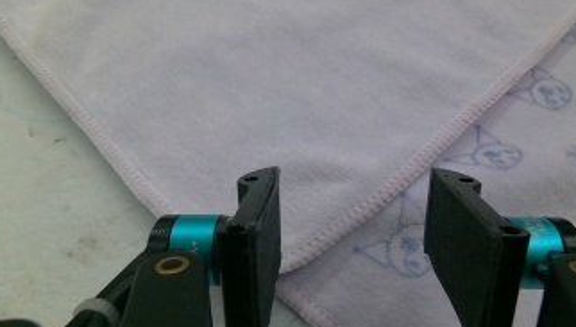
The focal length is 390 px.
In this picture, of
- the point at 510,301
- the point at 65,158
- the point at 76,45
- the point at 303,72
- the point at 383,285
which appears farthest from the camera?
the point at 76,45

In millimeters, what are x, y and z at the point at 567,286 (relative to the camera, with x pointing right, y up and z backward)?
(46, -20, -60)

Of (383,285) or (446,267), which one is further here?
(383,285)

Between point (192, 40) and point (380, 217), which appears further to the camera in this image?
point (192, 40)

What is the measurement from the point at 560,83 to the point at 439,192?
0.127 meters

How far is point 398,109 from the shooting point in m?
0.170

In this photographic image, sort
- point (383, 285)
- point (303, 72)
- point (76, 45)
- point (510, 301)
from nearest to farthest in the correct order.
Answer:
point (510, 301)
point (383, 285)
point (303, 72)
point (76, 45)

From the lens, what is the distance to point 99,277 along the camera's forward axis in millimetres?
136

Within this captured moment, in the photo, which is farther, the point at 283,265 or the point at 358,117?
the point at 358,117

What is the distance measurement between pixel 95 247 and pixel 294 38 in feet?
0.433

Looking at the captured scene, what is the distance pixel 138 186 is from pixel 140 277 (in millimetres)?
93

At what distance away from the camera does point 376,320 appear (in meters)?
0.121

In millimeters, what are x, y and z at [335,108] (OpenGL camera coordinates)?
(21, 24, -173)

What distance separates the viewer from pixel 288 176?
153mm

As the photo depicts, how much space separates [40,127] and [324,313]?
0.145 meters

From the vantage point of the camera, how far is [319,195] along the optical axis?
148 millimetres

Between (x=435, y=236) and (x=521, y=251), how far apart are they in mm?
29

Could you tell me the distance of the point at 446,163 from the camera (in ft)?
0.500

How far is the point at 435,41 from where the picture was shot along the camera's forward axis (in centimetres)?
19.3

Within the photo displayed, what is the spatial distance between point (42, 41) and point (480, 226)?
22.7 cm

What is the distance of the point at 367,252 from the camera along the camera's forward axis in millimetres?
134

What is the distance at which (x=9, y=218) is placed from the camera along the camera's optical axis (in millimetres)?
151

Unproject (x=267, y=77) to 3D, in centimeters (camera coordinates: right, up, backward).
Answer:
(-0.9, 4.0, -18.6)
